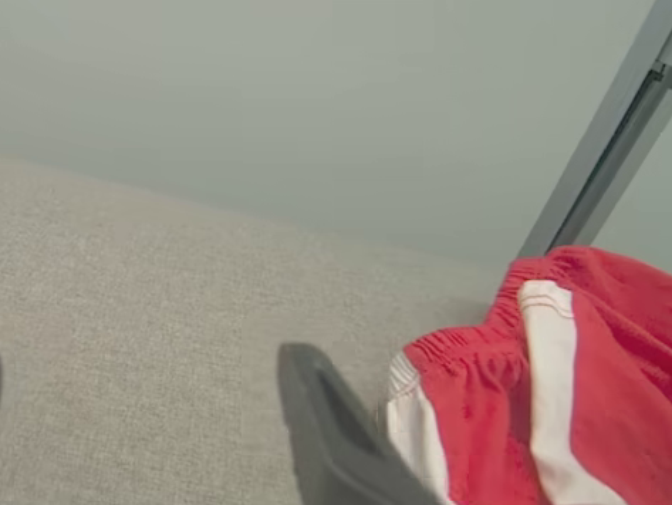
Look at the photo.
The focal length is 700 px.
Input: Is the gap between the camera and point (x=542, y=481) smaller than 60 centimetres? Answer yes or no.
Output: Yes.
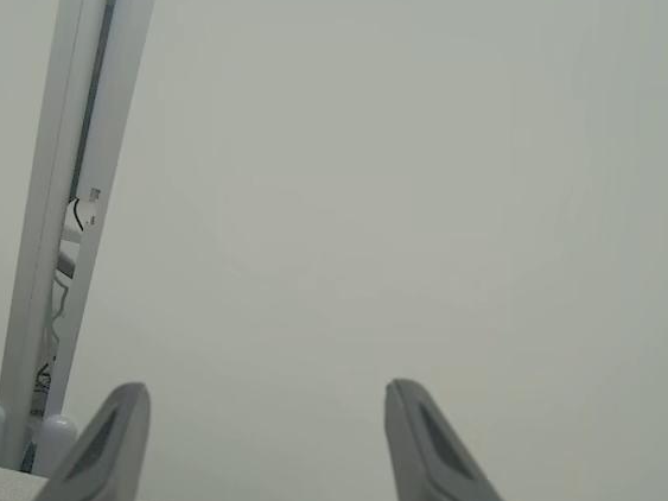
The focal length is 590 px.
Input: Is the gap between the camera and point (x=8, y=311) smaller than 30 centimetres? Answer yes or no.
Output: No.
